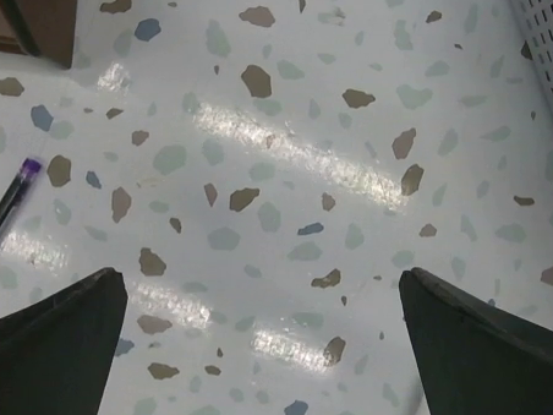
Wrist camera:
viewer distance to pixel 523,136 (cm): 31
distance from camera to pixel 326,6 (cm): 29
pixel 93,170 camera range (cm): 29
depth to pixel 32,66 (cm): 28
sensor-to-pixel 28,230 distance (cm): 29
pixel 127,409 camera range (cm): 30
